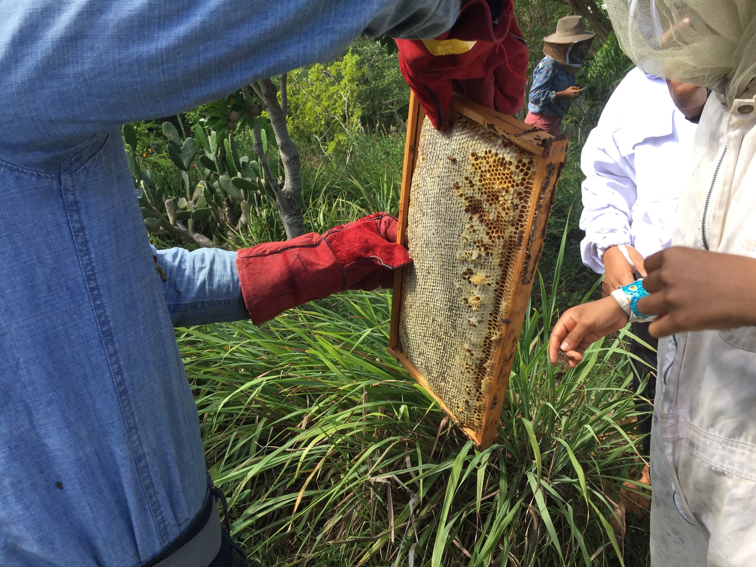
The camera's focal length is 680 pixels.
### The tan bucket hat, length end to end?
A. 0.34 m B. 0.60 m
A.

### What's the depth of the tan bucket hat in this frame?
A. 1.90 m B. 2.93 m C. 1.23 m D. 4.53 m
D.

